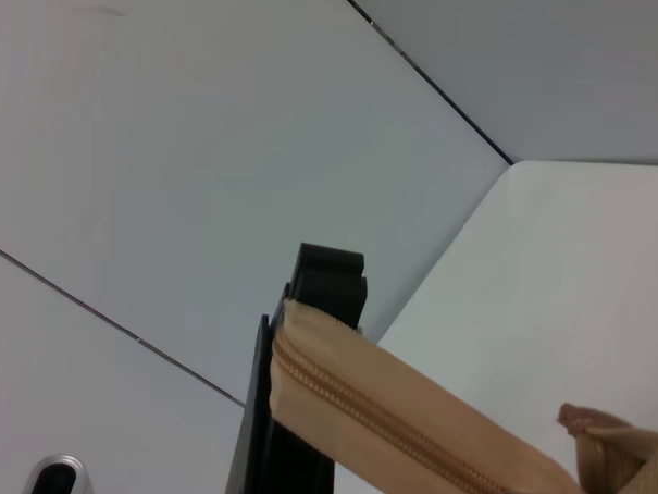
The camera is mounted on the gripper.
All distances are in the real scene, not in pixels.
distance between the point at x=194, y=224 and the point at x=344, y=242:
16.4 centimeters
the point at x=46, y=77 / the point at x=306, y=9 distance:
25.6 centimeters
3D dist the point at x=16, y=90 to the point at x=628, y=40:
50.6 centimeters
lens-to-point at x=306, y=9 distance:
66.4 centimeters
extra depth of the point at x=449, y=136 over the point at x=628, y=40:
28.1 centimeters
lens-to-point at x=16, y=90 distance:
59.7 centimeters
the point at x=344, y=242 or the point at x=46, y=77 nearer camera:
the point at x=46, y=77
